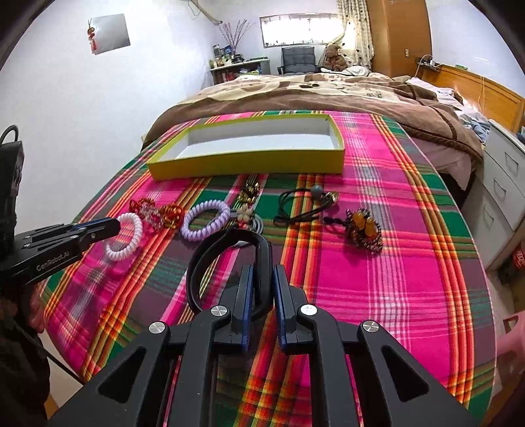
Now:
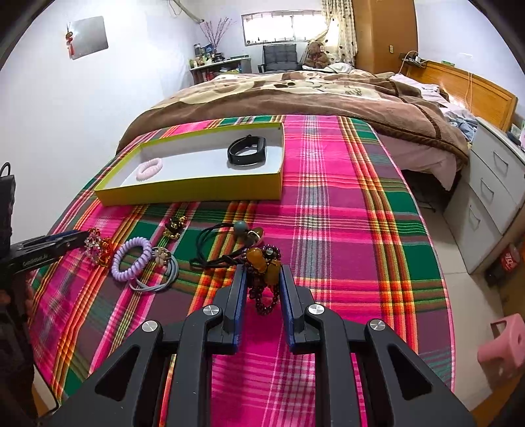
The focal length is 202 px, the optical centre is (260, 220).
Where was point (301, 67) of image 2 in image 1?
[319, 70]
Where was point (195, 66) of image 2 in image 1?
[215, 67]
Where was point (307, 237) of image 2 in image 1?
[371, 201]
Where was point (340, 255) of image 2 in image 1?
[398, 215]
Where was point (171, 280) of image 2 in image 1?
[258, 234]
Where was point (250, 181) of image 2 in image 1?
[320, 155]
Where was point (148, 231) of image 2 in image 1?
[218, 197]
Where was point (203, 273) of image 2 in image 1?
[289, 228]
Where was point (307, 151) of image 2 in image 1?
[352, 140]
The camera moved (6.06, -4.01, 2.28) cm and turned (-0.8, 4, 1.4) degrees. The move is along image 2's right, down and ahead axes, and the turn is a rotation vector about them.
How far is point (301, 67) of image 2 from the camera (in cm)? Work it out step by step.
Match in image 1: (319, 70)
Lens distortion: too large to triangulate
Estimated depth ≈ 197.6 cm
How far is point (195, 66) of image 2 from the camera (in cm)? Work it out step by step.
Match in image 1: (215, 67)
Lens distortion: too large to triangulate
Estimated depth ≈ 204.6 cm
